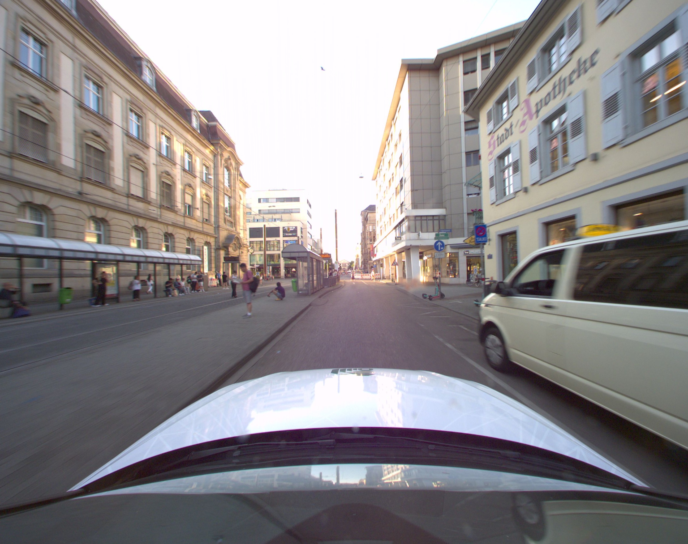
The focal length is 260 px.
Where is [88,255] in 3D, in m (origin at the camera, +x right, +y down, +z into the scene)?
(-11.29, -0.64, 11.16)

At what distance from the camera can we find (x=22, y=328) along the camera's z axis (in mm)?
7528

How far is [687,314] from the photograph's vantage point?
69.5 inches

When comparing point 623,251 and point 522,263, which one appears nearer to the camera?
point 623,251

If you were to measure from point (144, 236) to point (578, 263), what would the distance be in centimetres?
2739

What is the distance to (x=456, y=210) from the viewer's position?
2688cm

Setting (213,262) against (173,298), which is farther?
(213,262)

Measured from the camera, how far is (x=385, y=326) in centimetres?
721

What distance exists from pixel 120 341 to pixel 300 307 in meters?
5.57

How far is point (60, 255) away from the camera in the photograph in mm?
10050

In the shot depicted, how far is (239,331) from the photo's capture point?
19.7 feet

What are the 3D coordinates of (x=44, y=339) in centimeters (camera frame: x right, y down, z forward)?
(-705, 159, 597)

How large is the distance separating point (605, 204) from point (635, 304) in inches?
289

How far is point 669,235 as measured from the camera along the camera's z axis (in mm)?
1994

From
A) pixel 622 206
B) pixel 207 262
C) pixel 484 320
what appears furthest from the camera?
pixel 207 262

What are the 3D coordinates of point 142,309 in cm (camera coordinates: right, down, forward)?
(-906, 169, 1130)

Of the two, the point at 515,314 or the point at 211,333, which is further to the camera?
the point at 211,333

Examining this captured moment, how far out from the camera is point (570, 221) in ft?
29.2

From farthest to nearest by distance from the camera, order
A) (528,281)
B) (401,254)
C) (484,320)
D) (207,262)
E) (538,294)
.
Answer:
1. (401,254)
2. (207,262)
3. (484,320)
4. (528,281)
5. (538,294)

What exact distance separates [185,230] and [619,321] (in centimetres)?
3151

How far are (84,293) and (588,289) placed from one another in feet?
76.4

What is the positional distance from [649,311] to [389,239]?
3944 centimetres

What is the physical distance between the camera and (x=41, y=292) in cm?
1397
